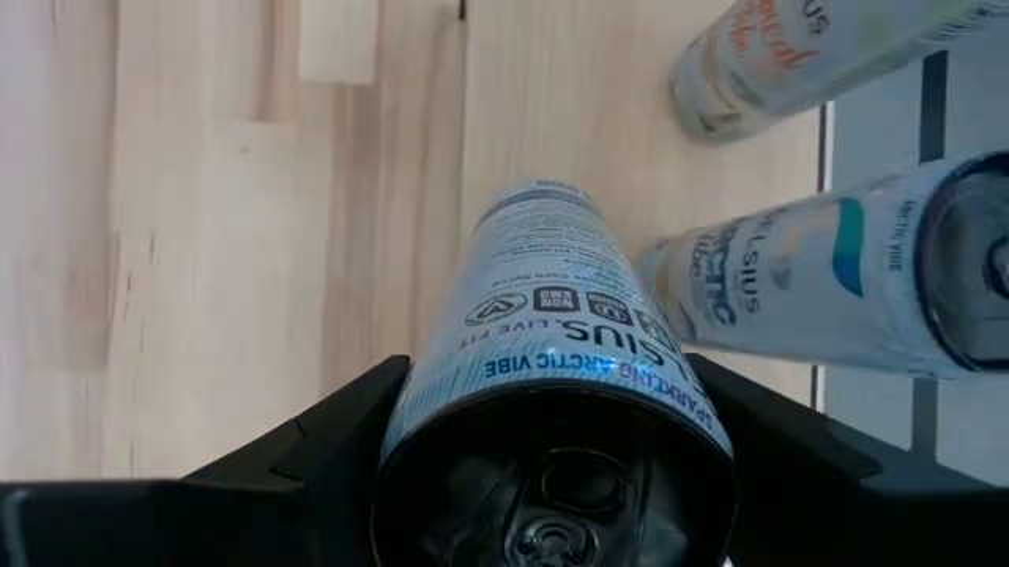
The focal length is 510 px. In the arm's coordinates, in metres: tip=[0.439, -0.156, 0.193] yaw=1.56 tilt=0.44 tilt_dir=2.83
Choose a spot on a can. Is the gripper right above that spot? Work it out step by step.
Can: at (558, 448)
Spot straight below the gripper: (550, 374)
Gap right in the picture ≈ -0.009 m
Gap up in the picture ≈ -0.005 m
Picture right, in the arm's axes = (cos(yaw), sin(yaw)) = (cos(1.56), sin(1.56)) = (0.011, 1.000)
Picture up, in the arm's axes = (-sin(yaw), cos(yaw)) = (-1.000, 0.011)
Move = gap right * picture right + gap up * picture up = -0.009 * (0.011, 1.000) + (-0.005) * (-1.000, 0.011) = (0.005, -0.009) m
New position = tip + move = (0.439, -0.156) + (0.005, -0.009) = (0.444, -0.165) m
Distance to move = sqrt(0.005^2 + (-0.009)^2) = 0.010 m
Lined up (within 0.02 m)? 0.010 < 0.02, so yes
